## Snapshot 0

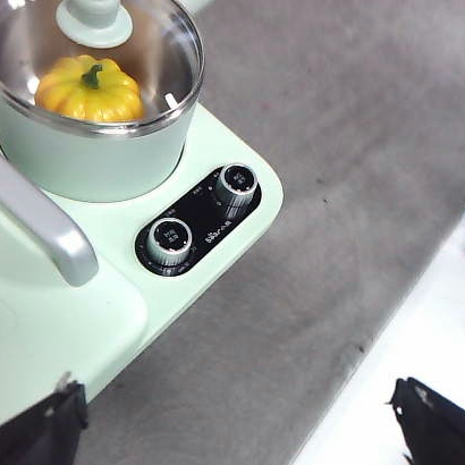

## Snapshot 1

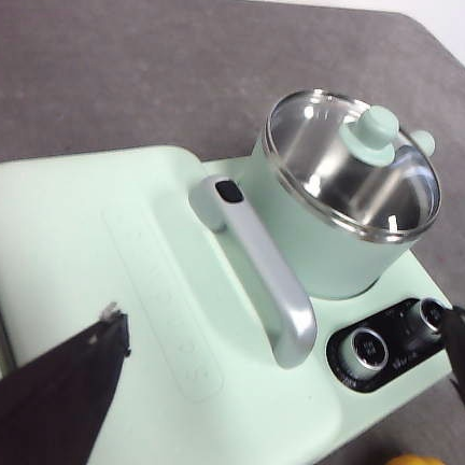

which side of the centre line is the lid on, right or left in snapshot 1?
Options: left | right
right
